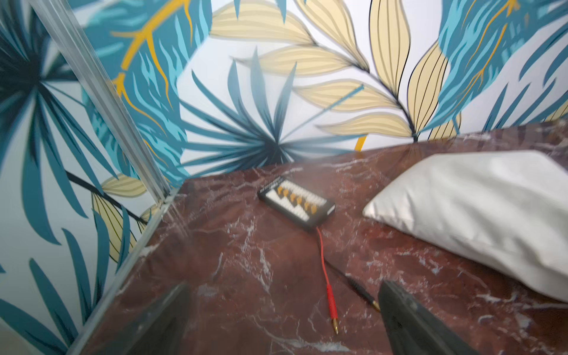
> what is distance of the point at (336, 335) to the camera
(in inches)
~8.4 in
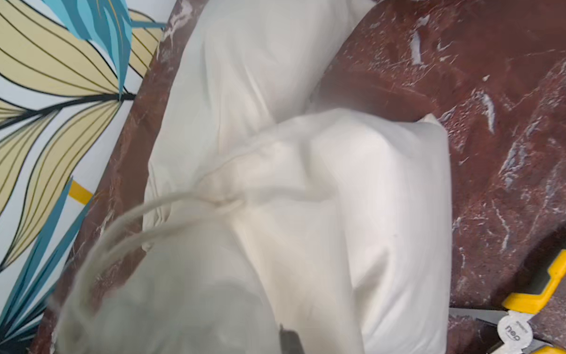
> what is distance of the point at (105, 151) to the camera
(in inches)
~17.7 in
